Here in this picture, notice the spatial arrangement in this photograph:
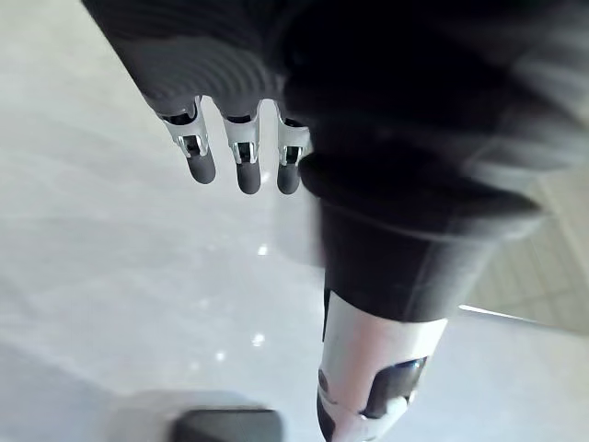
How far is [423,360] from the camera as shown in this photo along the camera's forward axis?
89 millimetres

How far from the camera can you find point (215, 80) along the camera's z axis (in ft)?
0.236

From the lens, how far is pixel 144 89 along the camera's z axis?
0.277ft

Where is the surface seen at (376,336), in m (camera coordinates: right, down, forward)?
(0.019, 0.027, 0.071)

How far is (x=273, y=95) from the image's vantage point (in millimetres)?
68

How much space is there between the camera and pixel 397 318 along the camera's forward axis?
6.9 centimetres

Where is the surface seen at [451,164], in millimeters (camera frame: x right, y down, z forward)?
(27, -12, 51)

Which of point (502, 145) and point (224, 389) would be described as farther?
point (224, 389)

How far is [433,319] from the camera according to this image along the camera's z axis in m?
0.071

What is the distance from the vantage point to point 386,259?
0.200ft

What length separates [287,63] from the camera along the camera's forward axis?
0.174 ft

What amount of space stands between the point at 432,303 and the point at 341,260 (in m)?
0.024

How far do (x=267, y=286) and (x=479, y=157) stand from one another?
0.539 feet

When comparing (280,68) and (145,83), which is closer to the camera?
(280,68)

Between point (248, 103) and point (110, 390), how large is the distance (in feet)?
0.555

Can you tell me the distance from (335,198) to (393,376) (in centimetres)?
5.6

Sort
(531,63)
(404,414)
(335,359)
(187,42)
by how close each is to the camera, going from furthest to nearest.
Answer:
(404,414)
(335,359)
(187,42)
(531,63)

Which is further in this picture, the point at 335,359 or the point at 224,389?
the point at 224,389

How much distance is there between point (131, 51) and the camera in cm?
6.8

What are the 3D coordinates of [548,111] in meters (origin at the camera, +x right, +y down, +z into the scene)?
(0.041, -0.019, 0.046)

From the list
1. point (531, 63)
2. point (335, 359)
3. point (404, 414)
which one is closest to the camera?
point (531, 63)

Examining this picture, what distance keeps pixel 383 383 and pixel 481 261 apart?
45 millimetres
